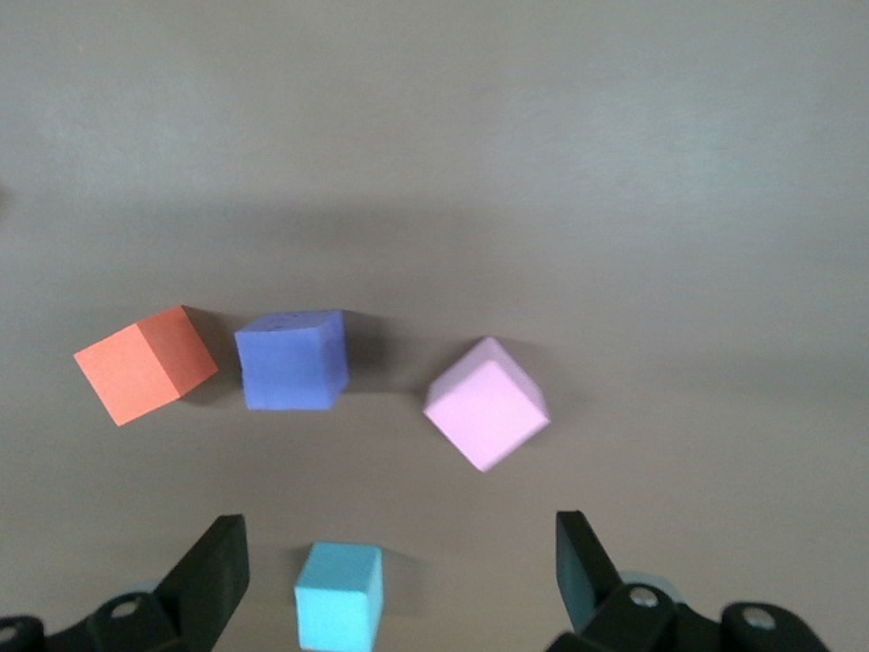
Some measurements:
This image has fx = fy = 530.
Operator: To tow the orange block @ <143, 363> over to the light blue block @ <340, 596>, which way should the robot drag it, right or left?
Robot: right
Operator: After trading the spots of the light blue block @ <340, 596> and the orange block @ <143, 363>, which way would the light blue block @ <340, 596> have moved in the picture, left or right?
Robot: left
